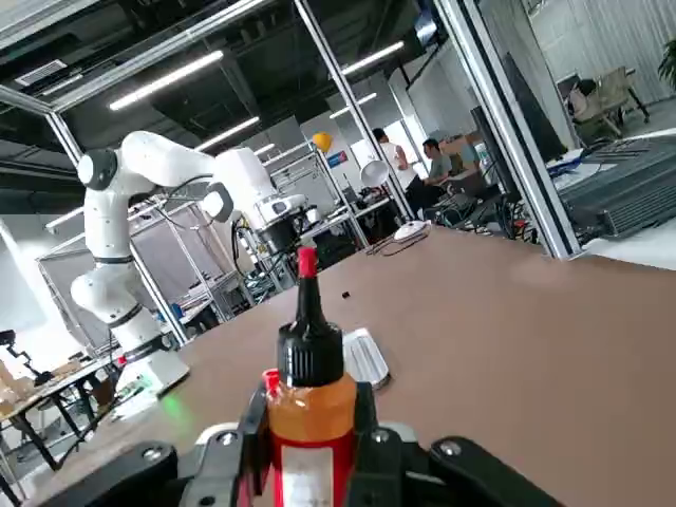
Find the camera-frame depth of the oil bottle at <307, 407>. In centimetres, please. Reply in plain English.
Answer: The oil bottle at <307, 407> has a depth from the camera of 12.4 centimeters.
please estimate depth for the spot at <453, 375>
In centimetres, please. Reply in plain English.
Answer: The estimated depth of the spot at <453, 375> from the camera is 52.6 centimeters.
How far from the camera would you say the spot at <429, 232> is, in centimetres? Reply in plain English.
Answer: The camera sees the spot at <429, 232> at a depth of 150.6 centimeters.
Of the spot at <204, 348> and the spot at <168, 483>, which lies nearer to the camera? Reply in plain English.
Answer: Between the spot at <168, 483> and the spot at <204, 348>, the nearer to the camera turns out to be the spot at <168, 483>.
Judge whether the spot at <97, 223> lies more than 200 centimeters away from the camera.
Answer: No.
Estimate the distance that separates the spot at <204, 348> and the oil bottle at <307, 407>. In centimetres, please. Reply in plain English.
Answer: The distance from the spot at <204, 348> to the oil bottle at <307, 407> is 149.9 centimeters.
